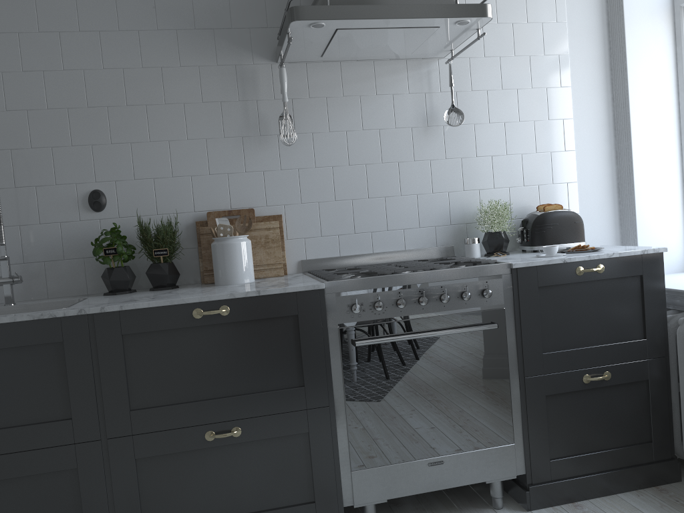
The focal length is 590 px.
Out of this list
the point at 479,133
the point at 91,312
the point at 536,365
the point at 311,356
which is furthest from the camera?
the point at 479,133

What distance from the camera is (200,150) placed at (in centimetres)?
275

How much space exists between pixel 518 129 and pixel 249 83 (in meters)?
1.38

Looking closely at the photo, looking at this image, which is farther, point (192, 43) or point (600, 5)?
point (600, 5)

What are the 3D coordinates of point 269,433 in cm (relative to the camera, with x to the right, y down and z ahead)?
(-27, 67, 224)

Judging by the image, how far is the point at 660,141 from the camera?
3.13m

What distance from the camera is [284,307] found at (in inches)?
87.9

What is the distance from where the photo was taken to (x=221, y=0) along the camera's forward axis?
274cm

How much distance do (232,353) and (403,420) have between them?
72cm

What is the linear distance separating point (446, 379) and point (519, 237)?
38.8 inches

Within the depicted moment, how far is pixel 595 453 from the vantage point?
8.26 feet

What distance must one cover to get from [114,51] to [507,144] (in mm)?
1944

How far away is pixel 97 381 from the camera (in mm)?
2108

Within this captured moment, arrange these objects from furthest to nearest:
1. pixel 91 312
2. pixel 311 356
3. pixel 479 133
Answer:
pixel 479 133 → pixel 311 356 → pixel 91 312

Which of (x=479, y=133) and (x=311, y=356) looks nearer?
(x=311, y=356)

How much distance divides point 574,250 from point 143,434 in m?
2.02

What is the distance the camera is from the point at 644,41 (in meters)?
3.09

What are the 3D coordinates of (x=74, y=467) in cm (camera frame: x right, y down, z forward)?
(-95, 75, 210)

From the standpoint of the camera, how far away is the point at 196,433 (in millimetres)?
2182

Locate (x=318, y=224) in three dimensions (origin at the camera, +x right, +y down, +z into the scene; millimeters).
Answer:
(-115, -154, 2869)

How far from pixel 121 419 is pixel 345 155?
1.55 metres

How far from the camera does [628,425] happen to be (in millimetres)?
2557

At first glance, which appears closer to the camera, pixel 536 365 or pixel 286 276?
pixel 536 365
